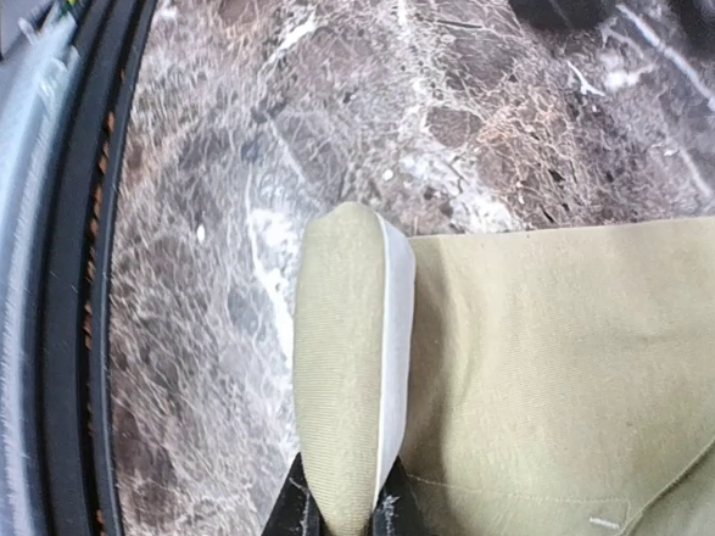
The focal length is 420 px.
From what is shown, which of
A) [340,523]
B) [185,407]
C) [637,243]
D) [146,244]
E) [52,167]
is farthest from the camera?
[52,167]

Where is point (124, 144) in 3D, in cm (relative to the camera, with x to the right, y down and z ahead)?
(-10.0, -5.4, 15.6)

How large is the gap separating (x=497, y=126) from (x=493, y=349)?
2.73 inches

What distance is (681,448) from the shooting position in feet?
0.238

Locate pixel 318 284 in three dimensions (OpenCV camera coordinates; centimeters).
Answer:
(-0.8, 0.3, 8.4)

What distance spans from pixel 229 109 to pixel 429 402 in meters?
0.124

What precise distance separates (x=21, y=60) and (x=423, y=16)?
0.298 metres

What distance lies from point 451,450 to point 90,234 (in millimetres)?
153

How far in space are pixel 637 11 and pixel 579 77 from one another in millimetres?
56

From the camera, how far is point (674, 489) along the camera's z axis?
7.1 centimetres

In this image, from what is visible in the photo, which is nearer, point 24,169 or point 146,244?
point 146,244

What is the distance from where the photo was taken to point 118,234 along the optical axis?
0.141m

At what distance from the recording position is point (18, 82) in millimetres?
206

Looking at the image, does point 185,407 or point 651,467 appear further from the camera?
point 185,407

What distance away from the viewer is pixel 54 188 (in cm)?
16.1

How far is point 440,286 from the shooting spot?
10.2cm

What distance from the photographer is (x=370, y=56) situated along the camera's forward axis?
139mm

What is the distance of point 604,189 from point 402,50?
8.4cm

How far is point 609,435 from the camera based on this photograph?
3.10 inches

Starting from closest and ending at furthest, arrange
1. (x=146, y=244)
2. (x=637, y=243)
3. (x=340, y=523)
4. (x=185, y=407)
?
(x=340, y=523), (x=637, y=243), (x=185, y=407), (x=146, y=244)

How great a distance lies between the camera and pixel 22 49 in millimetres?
225

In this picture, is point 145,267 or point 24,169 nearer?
point 145,267

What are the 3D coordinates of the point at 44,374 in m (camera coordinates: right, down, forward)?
(-0.126, 0.043, 0.131)
